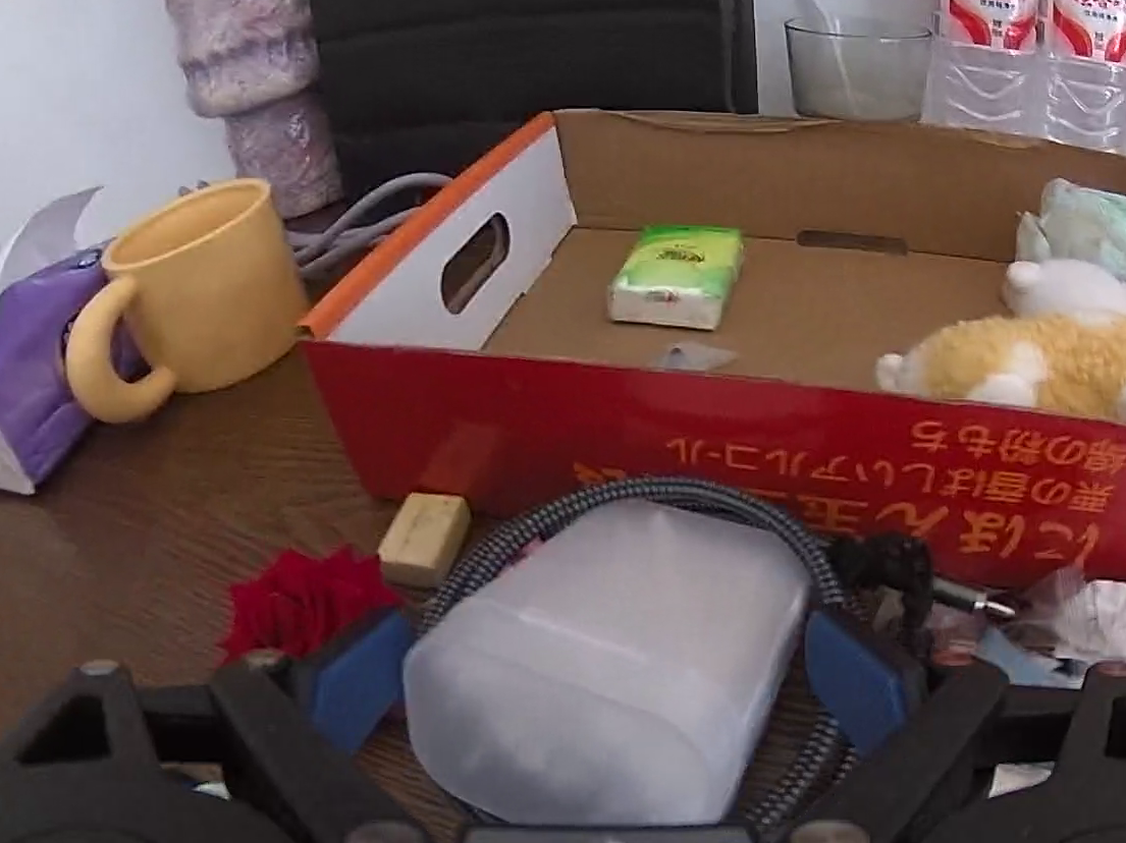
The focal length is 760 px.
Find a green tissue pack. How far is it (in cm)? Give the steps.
Pixel: (676, 274)
Endpoints: (618, 269), (735, 281)
Size in pixels = √((735 - 618)² + (281 - 269)²) = 118 px
Physical size ≈ 5.3 cm
Distance from the camera = focal length · physical size / size in pixels = 760 · 5.3 / 118 = 34.1 cm
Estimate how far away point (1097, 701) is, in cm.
7.3
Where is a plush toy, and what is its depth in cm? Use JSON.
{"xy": [1044, 358], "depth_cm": 20.5}
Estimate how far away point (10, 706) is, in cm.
20.3
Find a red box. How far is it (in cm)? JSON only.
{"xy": [830, 440], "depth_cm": 18.8}
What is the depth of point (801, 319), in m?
0.33
